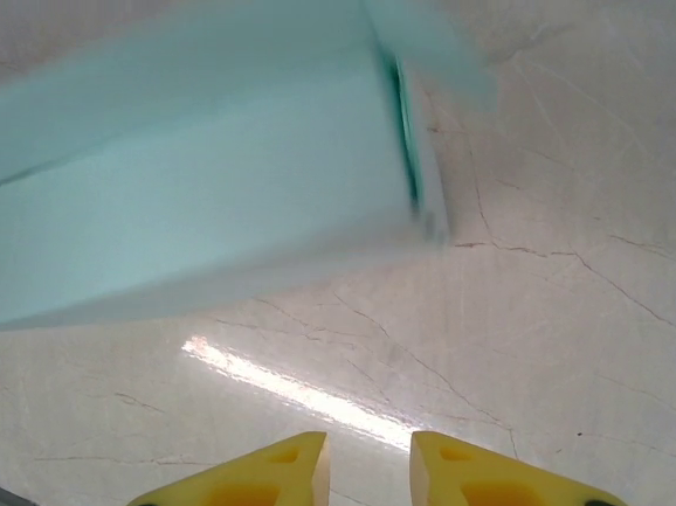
Prompt: How far is the blurred paper box at (x=204, y=223) laterally from where the fingertips are (m)?
Response: 0.042 meters to the left

Prompt: In the gripper's own coordinates, how far up or down is the blurred paper box at (x=204, y=223) from its approach axis (m)?
Response: 0.033 meters up

Prompt: Would the gripper still be short of the blurred paper box at (x=204, y=223) after advancing 0.03 meters in the direction it points? Reply YES or NO.
Response: YES

